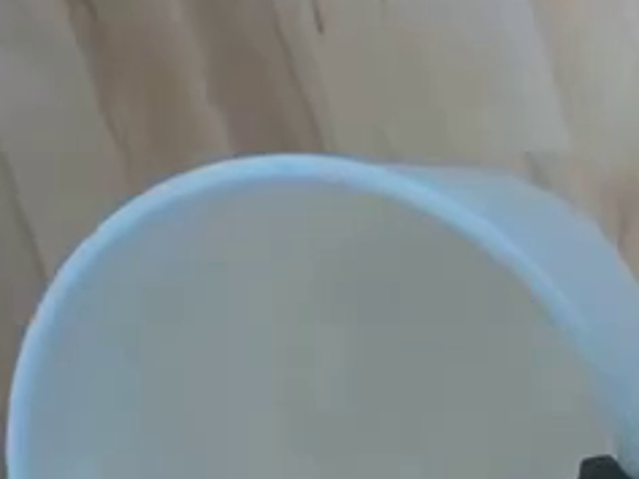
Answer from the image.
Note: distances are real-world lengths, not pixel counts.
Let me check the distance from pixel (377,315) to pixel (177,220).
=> about 4 cm
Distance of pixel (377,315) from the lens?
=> about 15 cm
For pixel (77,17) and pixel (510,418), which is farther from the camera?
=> pixel (77,17)
